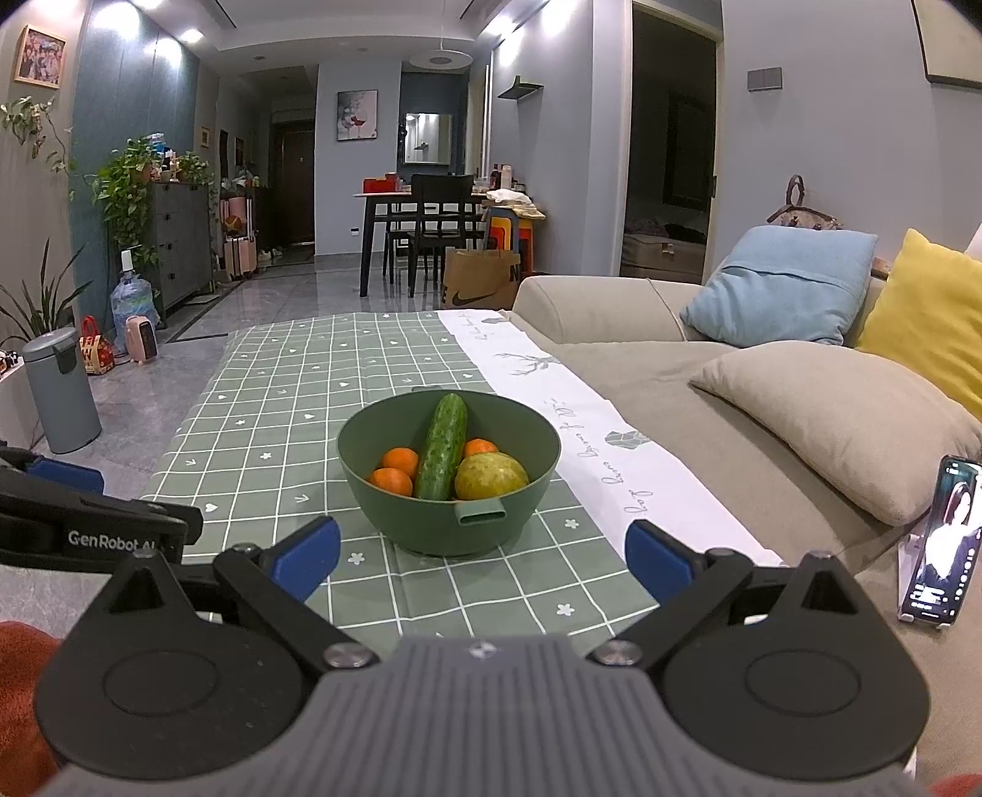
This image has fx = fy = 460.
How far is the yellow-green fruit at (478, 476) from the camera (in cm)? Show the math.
Actual size: about 6.1 cm
Edges: (454, 480), (523, 469)
Apparent size = sqrt((523 - 454)^2 + (480 - 469)^2) = 70 px
Depth = focal length * actual size / apparent size = 460 * 6.1 / 70 = 40.1 cm
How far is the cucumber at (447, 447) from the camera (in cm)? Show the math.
Actual size: about 3.7 cm
Edges: (424, 442), (462, 451)
Apparent size = sqrt((462 - 424)^2 + (451 - 442)^2) = 39 px
Depth = focal length * actual size / apparent size = 460 * 3.7 / 39 = 43.6 cm
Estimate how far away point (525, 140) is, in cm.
305.5
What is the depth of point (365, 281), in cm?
319.4
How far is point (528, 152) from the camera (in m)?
3.049
